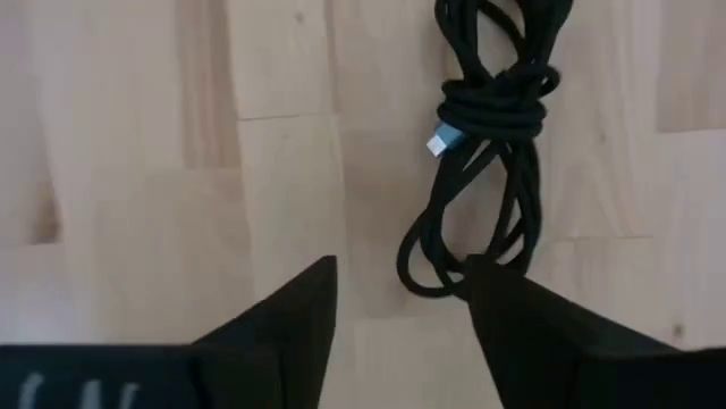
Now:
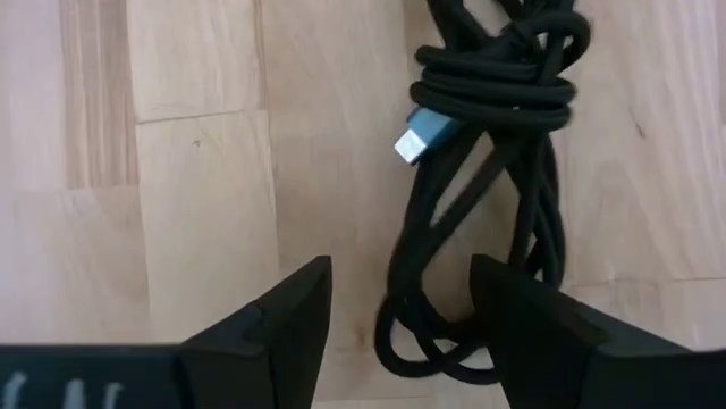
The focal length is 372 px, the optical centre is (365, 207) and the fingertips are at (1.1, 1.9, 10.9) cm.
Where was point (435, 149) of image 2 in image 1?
[452, 149]
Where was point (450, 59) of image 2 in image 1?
[462, 95]
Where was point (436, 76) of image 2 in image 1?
[453, 104]
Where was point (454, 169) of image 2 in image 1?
[465, 162]
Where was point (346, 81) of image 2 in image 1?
[395, 91]
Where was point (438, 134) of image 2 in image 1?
[454, 140]
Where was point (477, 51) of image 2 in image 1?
[481, 87]
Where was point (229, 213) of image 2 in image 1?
[309, 187]
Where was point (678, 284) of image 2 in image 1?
[621, 240]
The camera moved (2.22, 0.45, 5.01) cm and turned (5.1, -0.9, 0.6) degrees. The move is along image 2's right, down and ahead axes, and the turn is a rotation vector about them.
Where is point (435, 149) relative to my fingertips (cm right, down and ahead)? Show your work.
In image 1: (452, 149)
Lens distortion: small
Without the rotation = (452, 149) rotated by (-5.1, 0.9, -0.6) degrees = (457, 181)
Disparity in y = 181 - 149 = 32 px
Pixels from centre = 181 - 207 = -26 px
Depth = (focal length × move down - pixels from centre × move ahead) / disparity = (372 × 0.45 - (-26) × 5.01) / 32 = (167.4 - (-130.26)) / 32 = 297.66 / 32 = 9.3 cm
Right of the camera = (x - centre x) × depth / focal length = (435 - 365) × 9.3 / 372 = 1.8 cm
Down from the camera = (y - centre y) × depth / focal length = (149 - 207) × 9.3 / 372 = -1.5 cm
Offset = (right, down, depth) - fingertips = (1.8, -1.5, 9.3) - (1.1, 1.9, 10.9) = (0.7, -3.4, -1.6) cm
Between the fingers? no
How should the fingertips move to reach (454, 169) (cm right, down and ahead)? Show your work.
In image 1: (465, 162)
Lens distortion: small
Without the rotation = (465, 162) rotated by (-5.1, 0.9, -0.6) degrees = (470, 194)
Disparity in y = 194 - 169 = 25 px
Pixels from centre = 194 - 207 = -13 px
Depth = (focal length × move down - pixels from centre × move ahead) / disparity = (372 × 0.45 - (-13) × 5.01) / 25 = (167.4 - (-65.13)) / 25 = 232.53 / 25 = 9.3 cm
Right of the camera = (x - centre x) × depth / focal length = (454 - 365) × 9.3 / 372 = 2.2 cm
Down from the camera = (y - centre y) × depth / focal length = (169 - 207) × 9.3 / 372 = -1.0 cm
Offset = (right, down, depth) - fingertips = (2.2, -1.0, 9.3) - (1.1, 1.9, 10.9) = (1.1, -2.9, -1.6) cm
Between the fingers? no
